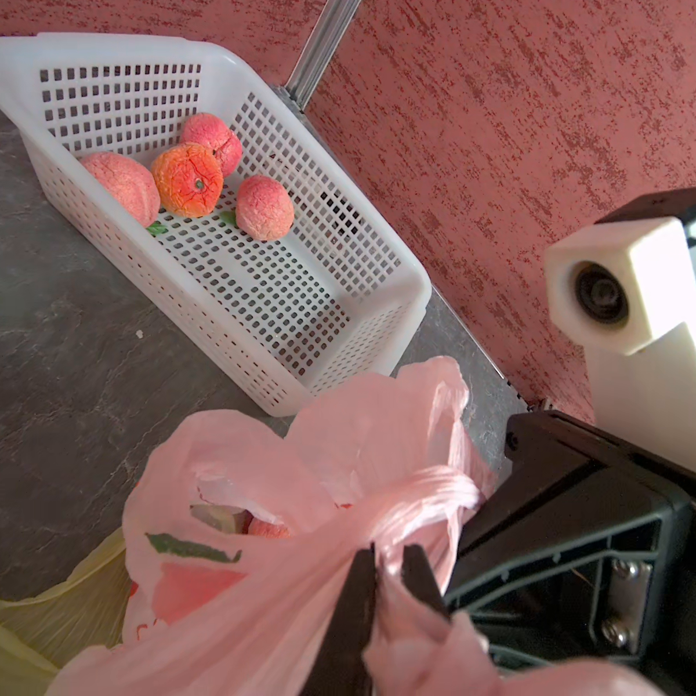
Estimate the straight-line distance from the gripper tips to the white basket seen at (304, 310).
A. 64.2 cm
B. 39.3 cm
B.
